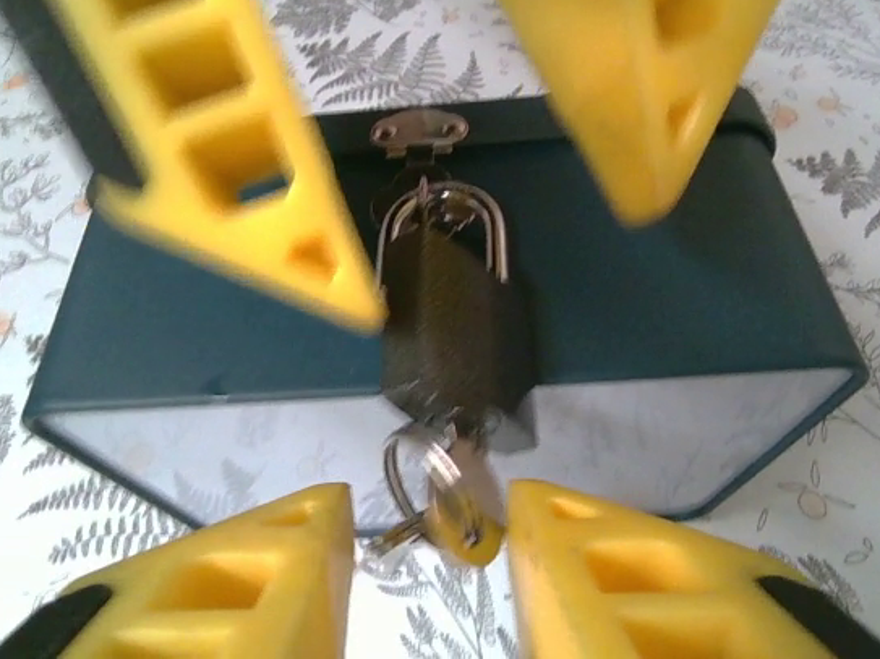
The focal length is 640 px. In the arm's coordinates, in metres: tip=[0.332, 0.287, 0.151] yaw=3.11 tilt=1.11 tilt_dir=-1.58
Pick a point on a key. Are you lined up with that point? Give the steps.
Key: pixel (465, 518)
Going straight down, the gripper lands at: (430, 510)
Error right in the picture ~ 0.005 m
Error up in the picture ~ -0.002 m
Picture right, in the arm's axes = (cos(yaw), sin(yaw)) = (cos(3.11), sin(3.11)) = (-1.000, 0.032)
Picture up, in the arm's axes = (-sin(yaw), cos(yaw)) = (-0.032, -1.000)
Move = error right * picture right + error up * picture up = 0.005 * (-1.000, 0.032) + (-0.002) * (-0.032, -1.000) = (-0.005, 0.002) m
Goal = tip + move = (0.332, 0.287) + (-0.005, 0.002) = (0.327, 0.289) m
Distance to move = sqrt((-0.005)**2 + 0.002**2) = 0.005 m
Lined up (within 0.02 m)? 0.005 < 0.02, so yes
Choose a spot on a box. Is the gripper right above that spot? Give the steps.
Box: pixel (678, 289)
Going straight down, the gripper lands at: (430, 510)
Error right in the picture ~ 0.050 m
Error up in the picture ~ 0.044 m
Picture right, in the arm's axes = (cos(yaw), sin(yaw)) = (cos(3.11), sin(3.11)) = (-1.000, 0.032)
Picture up, in the arm's axes = (-sin(yaw), cos(yaw)) = (-0.032, -1.000)
Move = error right * picture right + error up * picture up = 0.050 * (-1.000, 0.032) + 0.044 * (-0.032, -1.000) = (-0.051, -0.042) m
Goal = tip + move = (0.332, 0.287) + (-0.051, -0.042) = (0.281, 0.245) m
Distance to move = sqrt((-0.051)**2 + (-0.042)**2) = 0.066 m
Lined up (within 0.02 m)? 0.066 >= 0.02, so no
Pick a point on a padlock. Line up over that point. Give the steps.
Padlock: pixel (459, 321)
Going straight down, the gripper lands at: (430, 510)
Error right in the picture ~ 0.005 m
Error up in the picture ~ 0.024 m
Picture right, in the arm's axes = (cos(yaw), sin(yaw)) = (cos(3.11), sin(3.11)) = (-1.000, 0.032)
Picture up, in the arm's axes = (-sin(yaw), cos(yaw)) = (-0.032, -1.000)
Move = error right * picture right + error up * picture up = 0.005 * (-1.000, 0.032) + 0.024 * (-0.032, -1.000) = (-0.006, -0.024) m
Goal = tip + move = (0.332, 0.287) + (-0.006, -0.024) = (0.326, 0.263) m
Distance to move = sqrt((-0.006)**2 + (-0.024)**2) = 0.025 m
Lined up before the move (within 0.02 m)? 0.025 >= 0.02, so no
